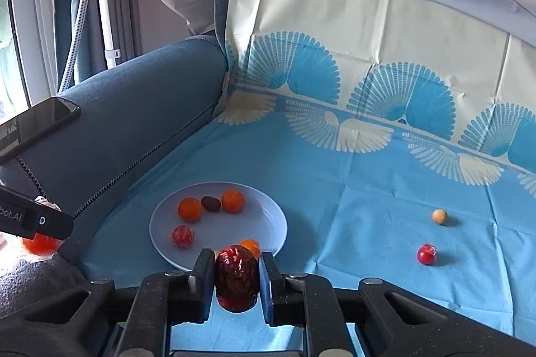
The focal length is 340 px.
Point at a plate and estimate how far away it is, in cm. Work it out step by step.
Pixel: (261, 220)
Opposite edges: (149, 234), (282, 211)
Apparent size = sqrt((282 - 149)^2 + (234 - 211)^2) = 135 px
Actual size ≈ 20.1 cm
Depth = focal length * actual size / apparent size = 340 * 20.1 / 135 = 50.6 cm
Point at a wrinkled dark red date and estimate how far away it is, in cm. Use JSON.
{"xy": [236, 265], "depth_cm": 12.7}
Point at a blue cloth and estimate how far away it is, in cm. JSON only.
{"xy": [517, 265], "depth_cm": 42.1}
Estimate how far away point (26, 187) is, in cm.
38.1
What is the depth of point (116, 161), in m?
0.534
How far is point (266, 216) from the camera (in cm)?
52.3
